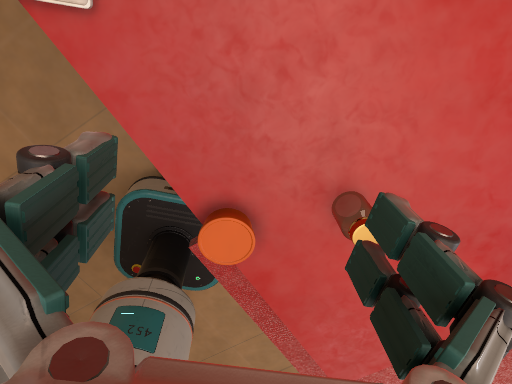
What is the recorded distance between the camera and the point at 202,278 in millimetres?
1352

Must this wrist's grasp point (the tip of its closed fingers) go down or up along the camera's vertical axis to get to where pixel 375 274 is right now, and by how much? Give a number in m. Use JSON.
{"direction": "down", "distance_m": 0.028}

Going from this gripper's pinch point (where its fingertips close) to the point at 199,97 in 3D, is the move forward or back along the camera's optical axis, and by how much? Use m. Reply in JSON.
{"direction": "forward", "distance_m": 0.338}

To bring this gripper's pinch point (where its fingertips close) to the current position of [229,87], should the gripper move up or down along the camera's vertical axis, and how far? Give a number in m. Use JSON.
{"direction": "up", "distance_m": 0.172}

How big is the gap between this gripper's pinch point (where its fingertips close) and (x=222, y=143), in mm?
386

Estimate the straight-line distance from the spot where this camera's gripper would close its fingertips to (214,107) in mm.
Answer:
379

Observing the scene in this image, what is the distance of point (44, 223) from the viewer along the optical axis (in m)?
0.086

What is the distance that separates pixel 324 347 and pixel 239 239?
410 millimetres

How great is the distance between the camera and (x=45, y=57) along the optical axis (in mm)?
1126

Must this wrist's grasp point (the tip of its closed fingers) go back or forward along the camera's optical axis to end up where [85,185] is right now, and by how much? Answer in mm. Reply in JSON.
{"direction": "back", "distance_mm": 39}

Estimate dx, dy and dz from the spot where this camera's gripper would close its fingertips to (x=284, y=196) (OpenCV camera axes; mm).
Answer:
(58, 0, 421)

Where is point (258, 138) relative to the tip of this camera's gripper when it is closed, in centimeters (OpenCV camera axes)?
(0.9, -9.9, 37.0)

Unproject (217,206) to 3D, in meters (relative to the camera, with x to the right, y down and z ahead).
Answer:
(-0.072, 0.027, 0.573)

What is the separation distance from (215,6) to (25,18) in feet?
3.408

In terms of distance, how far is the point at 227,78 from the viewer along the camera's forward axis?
1.559 ft

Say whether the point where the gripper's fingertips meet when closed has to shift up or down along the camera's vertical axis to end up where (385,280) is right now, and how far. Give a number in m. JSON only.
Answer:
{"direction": "down", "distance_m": 0.030}

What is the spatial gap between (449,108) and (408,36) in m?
0.141

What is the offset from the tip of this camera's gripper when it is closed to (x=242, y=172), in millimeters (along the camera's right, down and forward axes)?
(-19, -43, 397)

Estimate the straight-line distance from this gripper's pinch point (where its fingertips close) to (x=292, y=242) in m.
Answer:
0.482

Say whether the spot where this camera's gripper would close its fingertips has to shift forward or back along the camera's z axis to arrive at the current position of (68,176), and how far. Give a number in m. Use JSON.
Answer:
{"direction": "back", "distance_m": 0.053}
